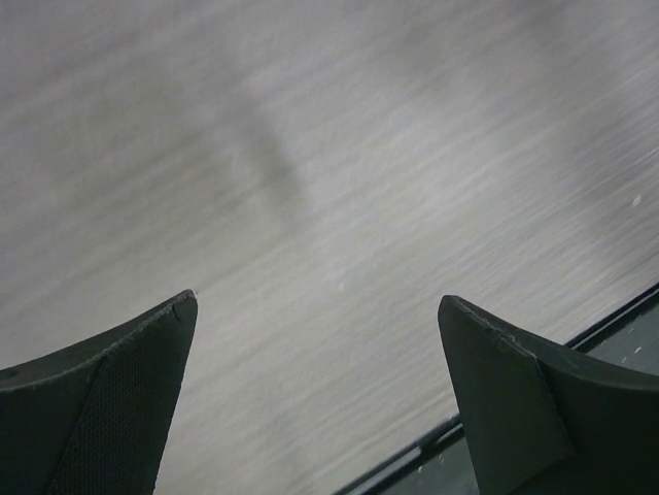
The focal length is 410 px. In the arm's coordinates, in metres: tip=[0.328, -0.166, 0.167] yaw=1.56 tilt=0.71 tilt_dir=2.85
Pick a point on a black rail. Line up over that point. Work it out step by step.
Black rail: pixel (618, 320)
Where the gripper would land: (274, 233)
Offset right in the image ≈ 0.341 m
Offset up in the image ≈ -0.100 m
Image right, in the arm's axes = (cos(yaw), sin(yaw)) = (cos(1.56), sin(1.56)) = (0.011, 1.000)
Image up, in the arm's axes = (-sin(yaw), cos(yaw)) = (-1.000, 0.011)
Move = offset right · image right + offset up · image up = 0.341 · (0.011, 1.000) + (-0.100) · (-1.000, 0.011) = (0.104, 0.340) m
Target = tip + move = (0.328, -0.166) + (0.104, 0.340) = (0.432, 0.174) m
Length of the move = √(0.104² + 0.340²) = 0.356 m
Lined up before moving (within 0.02 m)? 0.356 ≥ 0.02, so no
